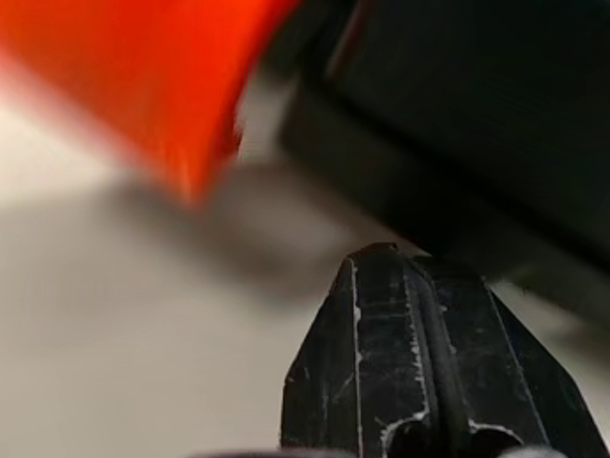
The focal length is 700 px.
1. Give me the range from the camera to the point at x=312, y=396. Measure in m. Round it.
Approximately 0.06 meters.
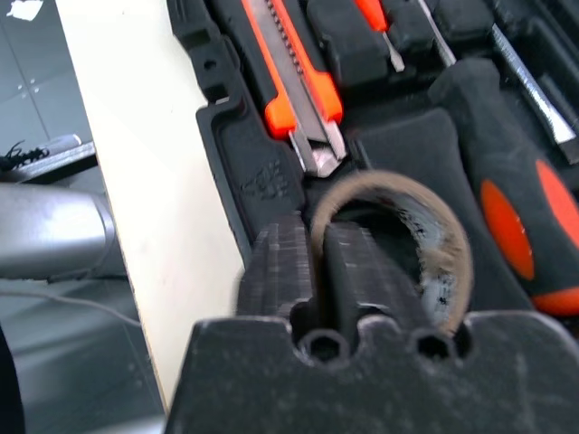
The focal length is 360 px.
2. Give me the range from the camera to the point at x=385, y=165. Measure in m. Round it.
Approximately 0.12 meters.
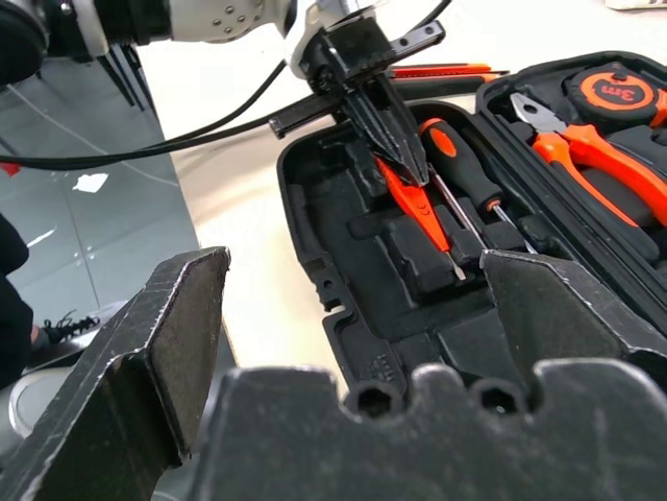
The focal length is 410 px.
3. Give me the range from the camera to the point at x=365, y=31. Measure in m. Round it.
Approximately 0.24 meters.
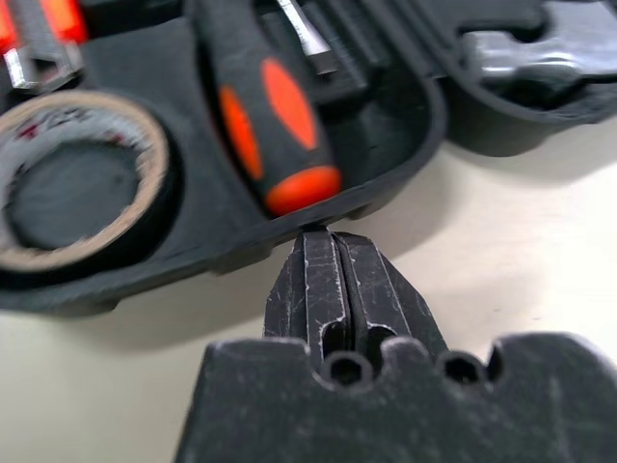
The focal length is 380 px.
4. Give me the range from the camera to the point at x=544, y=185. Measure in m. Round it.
Approximately 0.14 meters.
